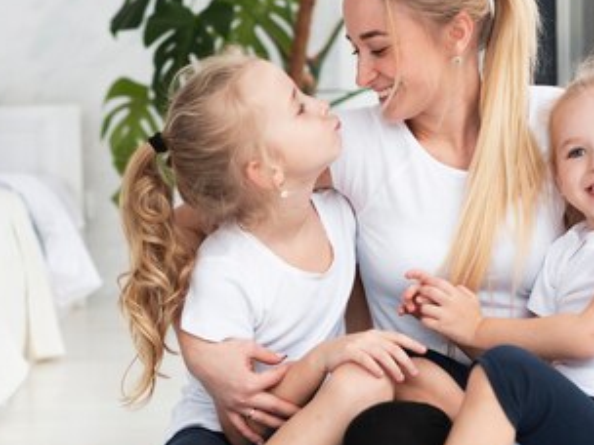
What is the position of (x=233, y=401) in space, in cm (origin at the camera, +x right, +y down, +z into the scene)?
(-8, 22, 193)

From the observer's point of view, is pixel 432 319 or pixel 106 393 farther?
pixel 106 393

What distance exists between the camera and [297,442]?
6.20 ft

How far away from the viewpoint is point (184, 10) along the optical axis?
4.06 metres

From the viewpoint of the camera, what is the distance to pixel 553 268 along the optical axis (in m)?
1.99

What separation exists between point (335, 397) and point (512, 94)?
481mm

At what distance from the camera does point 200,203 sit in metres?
2.01

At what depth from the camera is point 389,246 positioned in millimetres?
2061

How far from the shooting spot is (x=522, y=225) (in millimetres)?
2023

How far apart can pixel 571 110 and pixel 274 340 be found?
1.54 ft

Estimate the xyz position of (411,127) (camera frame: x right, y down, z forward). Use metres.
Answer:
(0.15, -0.13, 2.13)

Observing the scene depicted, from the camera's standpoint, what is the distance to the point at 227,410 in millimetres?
1959

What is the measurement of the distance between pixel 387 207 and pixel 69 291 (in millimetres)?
2502

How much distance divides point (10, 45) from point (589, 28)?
242cm

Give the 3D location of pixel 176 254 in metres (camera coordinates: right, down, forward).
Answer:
(-0.15, 0.04, 2.01)

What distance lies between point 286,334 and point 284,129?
0.26m

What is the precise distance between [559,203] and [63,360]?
220 centimetres

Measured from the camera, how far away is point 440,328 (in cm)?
193

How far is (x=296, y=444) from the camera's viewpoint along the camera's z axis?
189 cm

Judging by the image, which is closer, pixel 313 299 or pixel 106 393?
pixel 313 299

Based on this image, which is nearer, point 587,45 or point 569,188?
point 569,188
